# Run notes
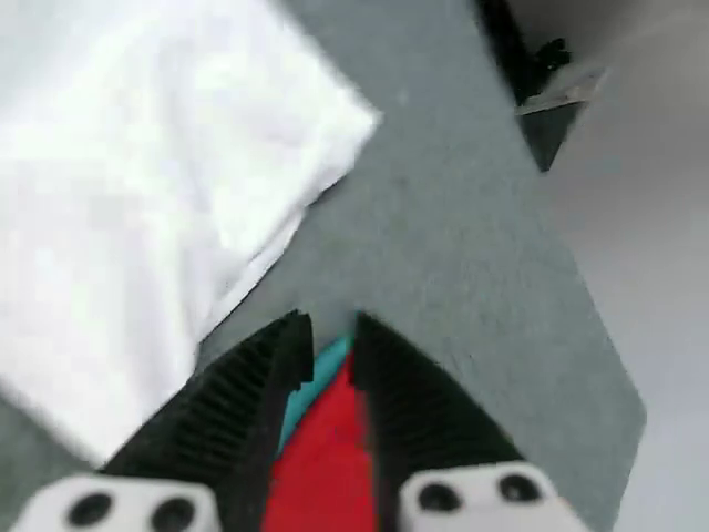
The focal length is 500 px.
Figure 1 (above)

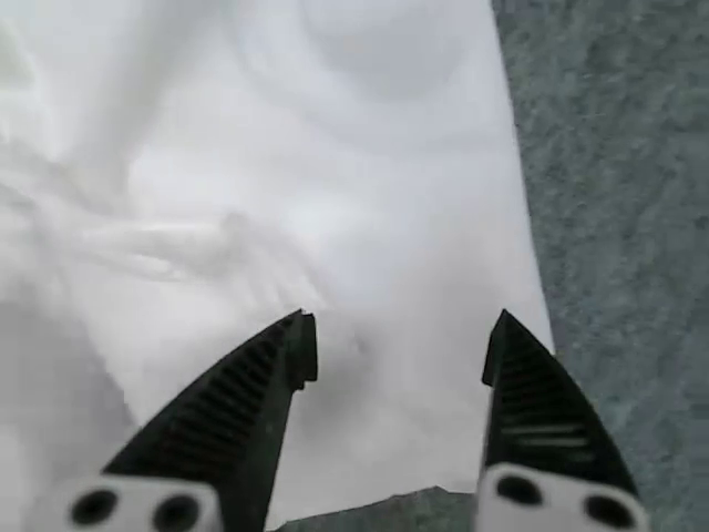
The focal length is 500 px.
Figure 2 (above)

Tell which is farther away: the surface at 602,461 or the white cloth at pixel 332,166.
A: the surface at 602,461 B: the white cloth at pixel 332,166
B
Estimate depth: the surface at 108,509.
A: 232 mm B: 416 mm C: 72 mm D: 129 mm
C
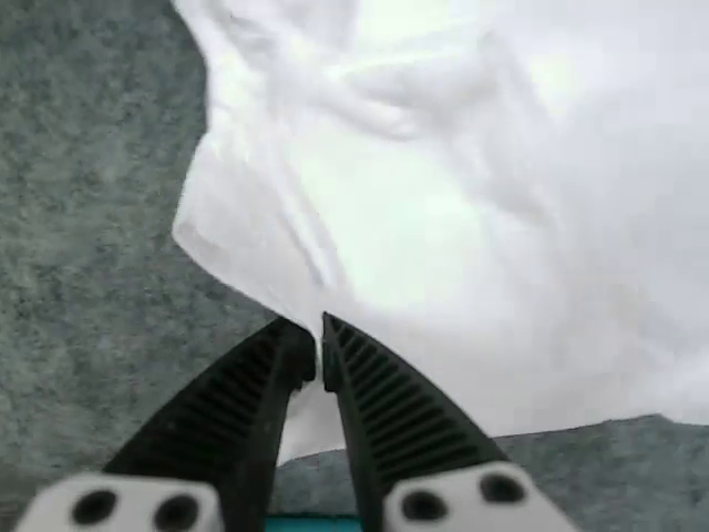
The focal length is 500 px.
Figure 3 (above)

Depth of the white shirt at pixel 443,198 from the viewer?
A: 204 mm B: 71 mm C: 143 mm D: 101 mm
C
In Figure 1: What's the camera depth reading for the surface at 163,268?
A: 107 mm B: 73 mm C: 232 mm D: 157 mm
C
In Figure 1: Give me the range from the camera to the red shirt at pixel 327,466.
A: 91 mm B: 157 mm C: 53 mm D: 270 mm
D
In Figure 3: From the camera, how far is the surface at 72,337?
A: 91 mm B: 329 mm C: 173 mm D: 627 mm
C
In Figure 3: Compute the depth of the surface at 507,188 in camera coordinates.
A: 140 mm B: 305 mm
A
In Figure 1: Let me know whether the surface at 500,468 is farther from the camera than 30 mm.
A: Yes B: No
A
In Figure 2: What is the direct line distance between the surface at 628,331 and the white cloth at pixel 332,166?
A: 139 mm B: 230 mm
A
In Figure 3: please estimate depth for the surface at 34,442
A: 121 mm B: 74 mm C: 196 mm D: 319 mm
C
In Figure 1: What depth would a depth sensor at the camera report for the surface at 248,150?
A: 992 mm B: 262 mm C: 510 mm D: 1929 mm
B
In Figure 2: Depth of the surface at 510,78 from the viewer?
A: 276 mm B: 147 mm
B
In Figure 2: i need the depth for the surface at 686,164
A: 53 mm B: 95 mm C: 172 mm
C
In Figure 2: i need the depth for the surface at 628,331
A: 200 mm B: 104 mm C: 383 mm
A
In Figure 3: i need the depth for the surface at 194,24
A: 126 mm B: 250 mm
A
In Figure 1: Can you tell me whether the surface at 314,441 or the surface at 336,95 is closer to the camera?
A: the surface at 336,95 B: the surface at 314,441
B
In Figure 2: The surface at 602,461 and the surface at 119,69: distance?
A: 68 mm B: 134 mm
B
